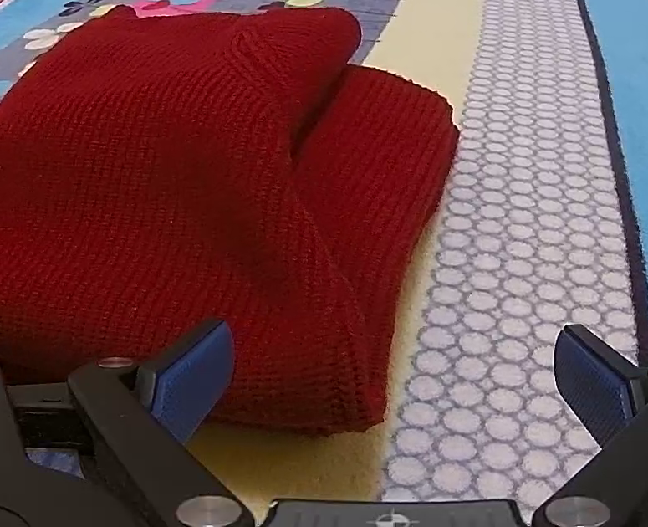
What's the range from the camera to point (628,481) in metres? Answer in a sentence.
Point (628,481) appears at a camera distance of 0.061 meters.
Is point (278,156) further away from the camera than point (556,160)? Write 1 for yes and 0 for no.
0
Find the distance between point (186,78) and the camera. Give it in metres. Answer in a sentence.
In camera coordinates, point (186,78) has a depth of 0.276 meters.
